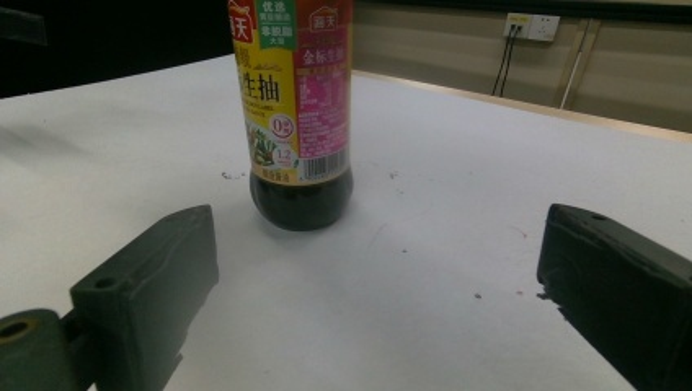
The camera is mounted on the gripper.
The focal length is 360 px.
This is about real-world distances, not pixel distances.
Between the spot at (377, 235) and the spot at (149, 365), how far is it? Approx. 165 mm.
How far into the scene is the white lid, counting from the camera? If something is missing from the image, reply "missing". missing
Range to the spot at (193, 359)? Approx. 149 mm.
